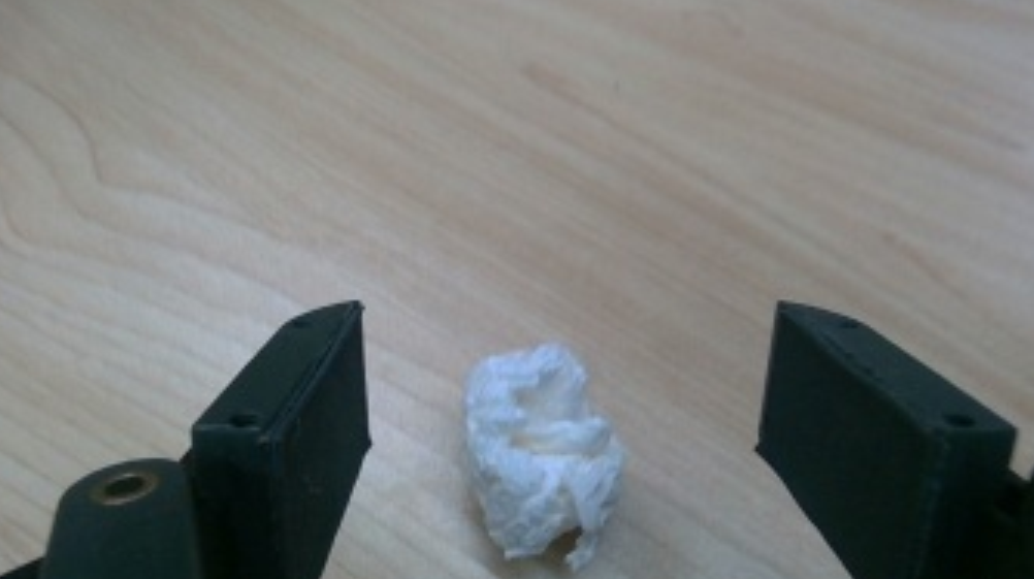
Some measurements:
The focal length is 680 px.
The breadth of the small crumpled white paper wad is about 3.1 cm.
